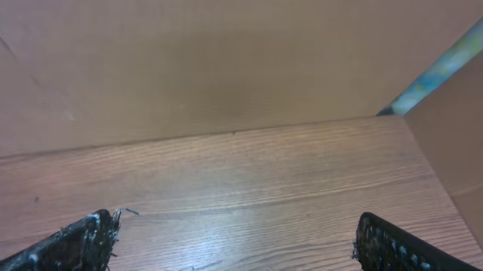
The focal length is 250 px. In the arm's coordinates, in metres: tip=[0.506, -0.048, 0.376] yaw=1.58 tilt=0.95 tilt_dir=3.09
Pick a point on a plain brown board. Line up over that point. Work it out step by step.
Plain brown board: pixel (163, 68)
Spot straight below the gripper: (220, 261)
Gap right in the picture ≈ -0.101 m
Gap up in the picture ≈ 0.250 m
Picture right, in the arm's axes = (cos(yaw), sin(yaw)) = (cos(1.58), sin(1.58)) = (-0.009, 1.000)
Picture up, in the arm's axes = (-sin(yaw), cos(yaw)) = (-1.000, -0.009)
Move = gap right * picture right + gap up * picture up = -0.101 * (-0.009, 1.000) + 0.250 * (-1.000, -0.009) = (-0.249, -0.103) m
Target = tip + move = (0.506, -0.048) + (-0.249, -0.103) = (0.257, -0.151) m
Distance to move = sqrt((-0.249)^2 + (-0.103)^2) = 0.269 m
Lined up already (within 0.02 m)? 0.269 >= 0.02, so no
